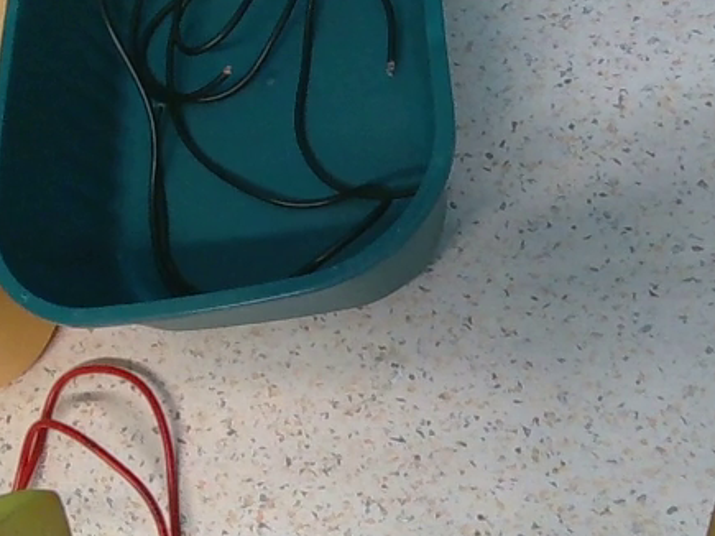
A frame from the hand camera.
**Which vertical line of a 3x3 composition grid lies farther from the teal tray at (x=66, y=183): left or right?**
right

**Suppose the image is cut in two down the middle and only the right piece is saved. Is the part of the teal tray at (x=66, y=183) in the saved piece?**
no

